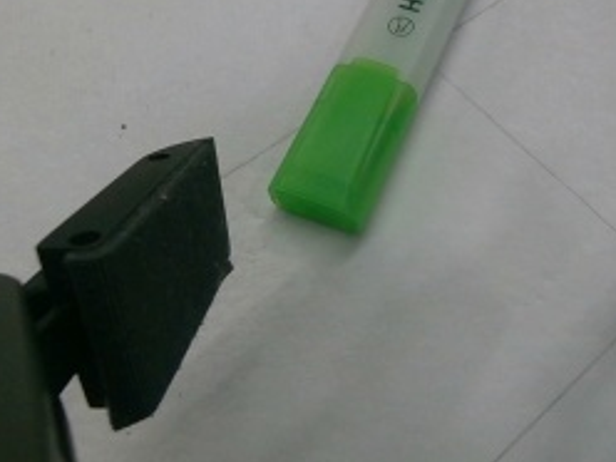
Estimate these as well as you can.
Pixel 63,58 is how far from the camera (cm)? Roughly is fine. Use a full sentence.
The distance from the camera to pixel 63,58 is 17 centimetres.
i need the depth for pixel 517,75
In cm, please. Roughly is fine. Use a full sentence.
In this image, the depth of pixel 517,75 is roughly 15 centimetres.
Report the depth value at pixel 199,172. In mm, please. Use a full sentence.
The depth of pixel 199,172 is 95 millimetres.
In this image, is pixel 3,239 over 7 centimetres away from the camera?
yes
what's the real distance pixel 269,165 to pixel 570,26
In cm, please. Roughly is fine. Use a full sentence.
The straight-line distance between pixel 269,165 and pixel 570,26 is 10 centimetres.
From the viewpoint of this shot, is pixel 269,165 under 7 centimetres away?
no
